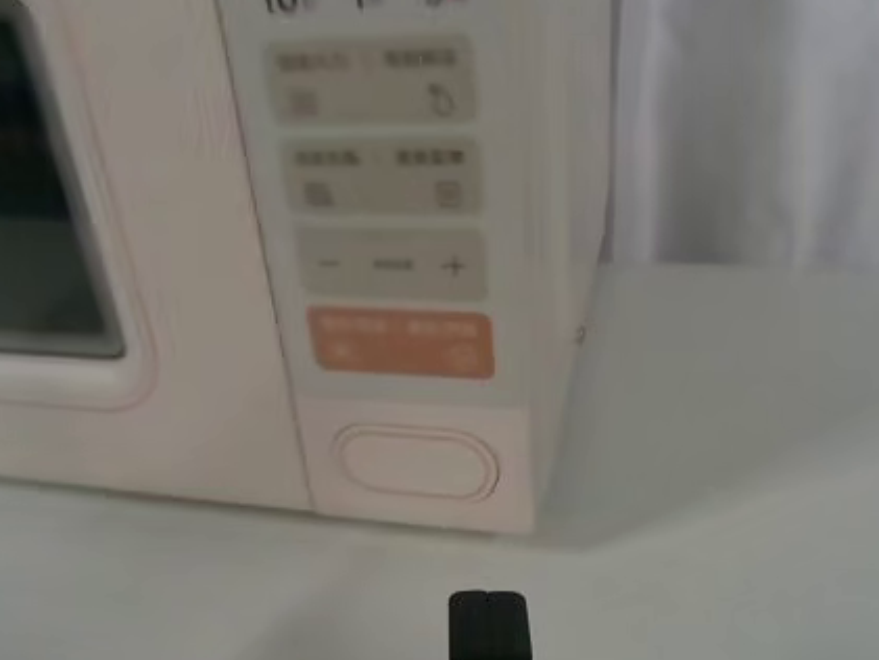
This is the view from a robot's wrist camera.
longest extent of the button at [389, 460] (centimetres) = 5.6
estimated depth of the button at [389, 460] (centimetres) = 27.8
